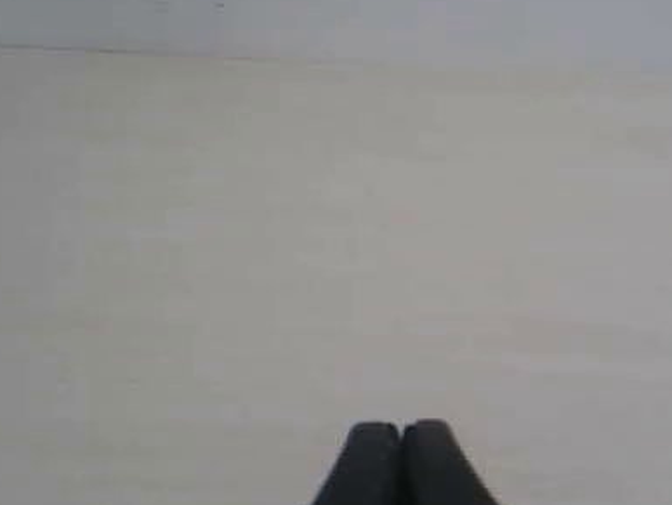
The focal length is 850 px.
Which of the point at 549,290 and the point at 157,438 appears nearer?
the point at 157,438

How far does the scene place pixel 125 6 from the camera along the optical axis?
682 millimetres

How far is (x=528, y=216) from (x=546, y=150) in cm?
8.8

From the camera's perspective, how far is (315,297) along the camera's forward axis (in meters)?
0.442

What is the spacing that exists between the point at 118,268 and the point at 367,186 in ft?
0.526

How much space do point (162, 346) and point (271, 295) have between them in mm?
62

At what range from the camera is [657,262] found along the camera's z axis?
469 millimetres

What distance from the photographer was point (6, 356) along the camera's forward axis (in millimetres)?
407

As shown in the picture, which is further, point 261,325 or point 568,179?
point 568,179

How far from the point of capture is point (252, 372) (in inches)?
15.60

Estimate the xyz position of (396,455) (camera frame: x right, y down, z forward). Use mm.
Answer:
(7, 25, 104)

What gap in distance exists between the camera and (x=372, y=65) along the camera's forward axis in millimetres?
690

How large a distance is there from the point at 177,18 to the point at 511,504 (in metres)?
0.489

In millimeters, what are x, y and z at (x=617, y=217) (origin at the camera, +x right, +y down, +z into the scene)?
(170, -21, 508)

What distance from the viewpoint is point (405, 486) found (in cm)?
9.7

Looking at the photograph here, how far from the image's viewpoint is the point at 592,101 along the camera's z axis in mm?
643

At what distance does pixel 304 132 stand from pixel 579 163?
0.616ft

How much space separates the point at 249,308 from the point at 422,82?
0.304 meters

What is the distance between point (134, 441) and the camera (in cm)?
36.3

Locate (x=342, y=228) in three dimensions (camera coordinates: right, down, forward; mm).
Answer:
(4, -14, 495)

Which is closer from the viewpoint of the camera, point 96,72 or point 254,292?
point 254,292

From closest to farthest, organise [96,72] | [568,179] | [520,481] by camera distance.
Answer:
[520,481] → [568,179] → [96,72]

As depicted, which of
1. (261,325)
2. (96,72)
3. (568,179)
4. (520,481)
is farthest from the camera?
(96,72)
